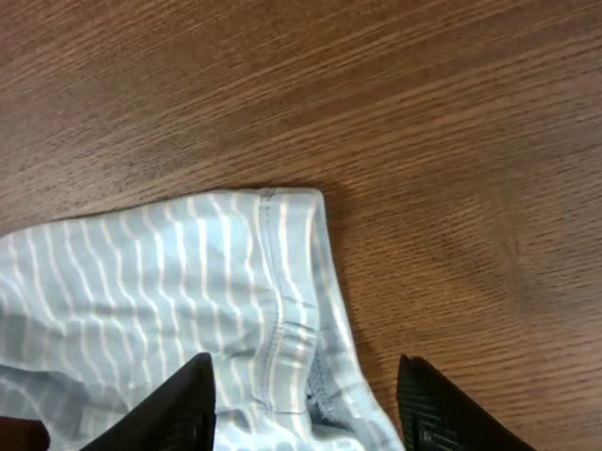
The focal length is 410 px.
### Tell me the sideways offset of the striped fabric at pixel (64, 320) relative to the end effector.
4.8 inches to the left

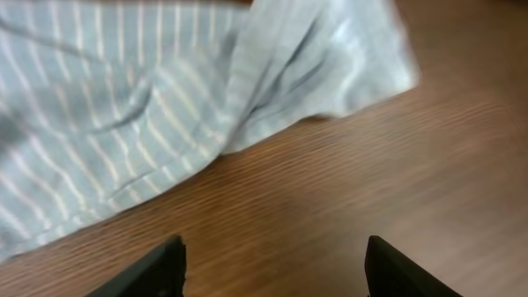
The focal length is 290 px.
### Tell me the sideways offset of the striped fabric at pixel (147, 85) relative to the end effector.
2.9 inches to the left

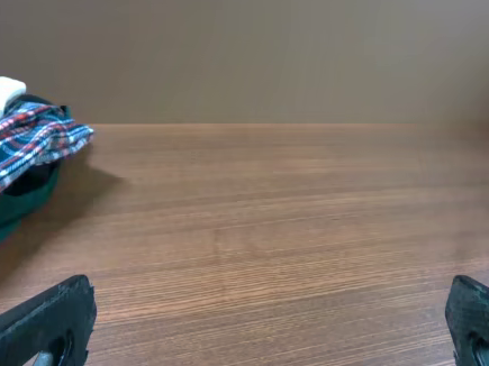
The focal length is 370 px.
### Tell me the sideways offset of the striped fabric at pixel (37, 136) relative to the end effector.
8.9 inches to the left

